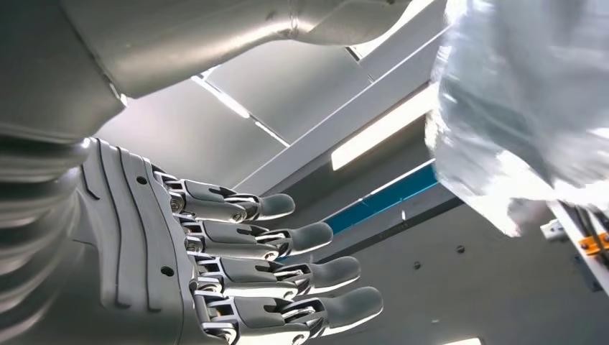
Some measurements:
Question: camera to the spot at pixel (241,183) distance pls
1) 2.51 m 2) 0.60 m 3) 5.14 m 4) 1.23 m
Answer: 1

